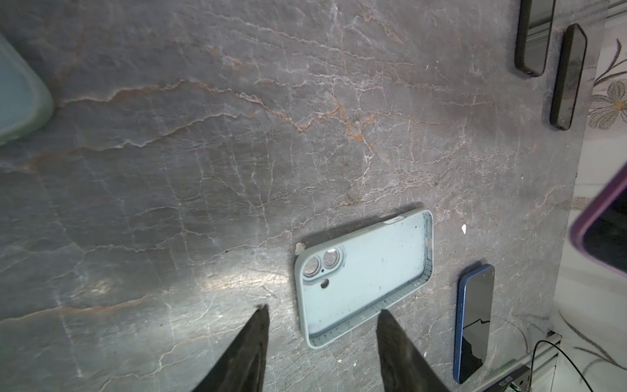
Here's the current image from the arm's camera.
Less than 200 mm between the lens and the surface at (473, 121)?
No.
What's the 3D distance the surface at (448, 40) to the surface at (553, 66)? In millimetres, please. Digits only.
289
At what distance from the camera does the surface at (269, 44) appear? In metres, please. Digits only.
0.135
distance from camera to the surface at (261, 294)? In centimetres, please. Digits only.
15.0
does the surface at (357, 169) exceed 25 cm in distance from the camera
No.
